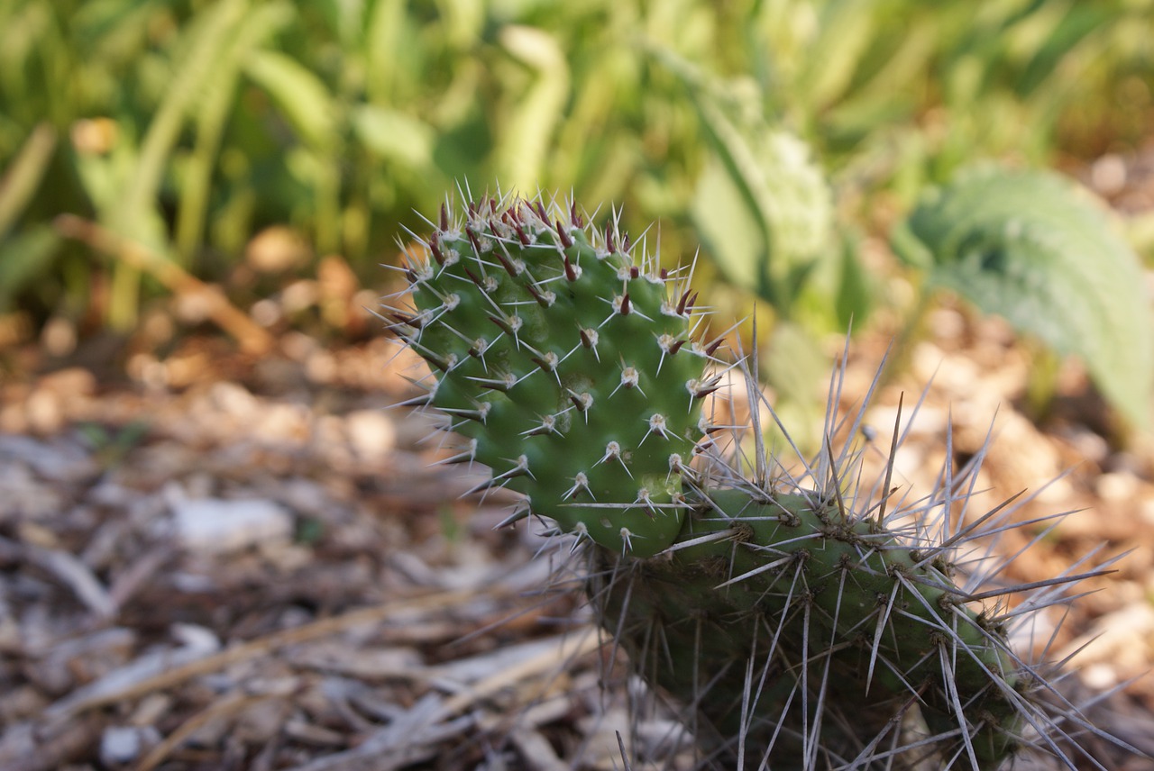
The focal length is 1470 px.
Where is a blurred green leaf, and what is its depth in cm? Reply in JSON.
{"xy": [758, 198], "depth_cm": 43.1}
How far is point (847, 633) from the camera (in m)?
0.229
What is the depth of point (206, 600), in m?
0.387
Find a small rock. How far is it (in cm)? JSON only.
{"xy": [229, 523], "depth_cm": 41.9}
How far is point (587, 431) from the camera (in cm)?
22.8
